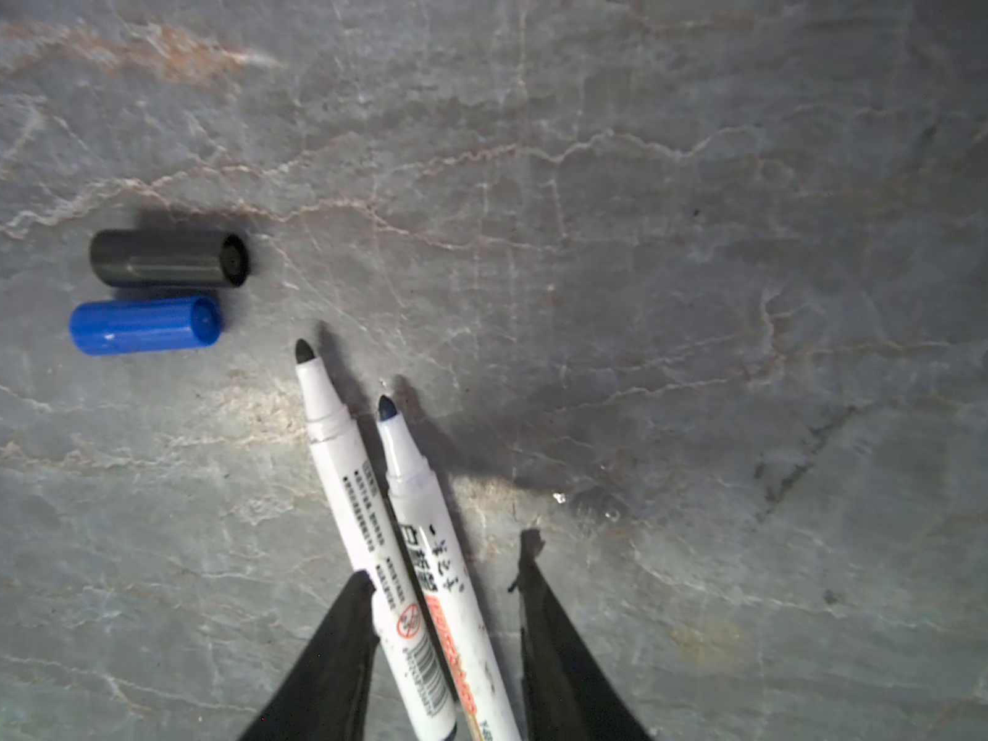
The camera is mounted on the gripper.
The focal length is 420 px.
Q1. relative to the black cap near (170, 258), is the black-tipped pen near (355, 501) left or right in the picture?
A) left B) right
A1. B) right

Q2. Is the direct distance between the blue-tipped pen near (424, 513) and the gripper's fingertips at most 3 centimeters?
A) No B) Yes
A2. B) Yes

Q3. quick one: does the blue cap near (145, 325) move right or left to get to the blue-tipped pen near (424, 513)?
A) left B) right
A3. B) right

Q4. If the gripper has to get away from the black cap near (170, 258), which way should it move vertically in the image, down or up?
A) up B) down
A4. B) down

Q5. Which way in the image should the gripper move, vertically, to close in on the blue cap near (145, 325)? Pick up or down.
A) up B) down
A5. A) up

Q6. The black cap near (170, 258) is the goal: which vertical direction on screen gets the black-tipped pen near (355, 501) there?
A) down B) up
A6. B) up

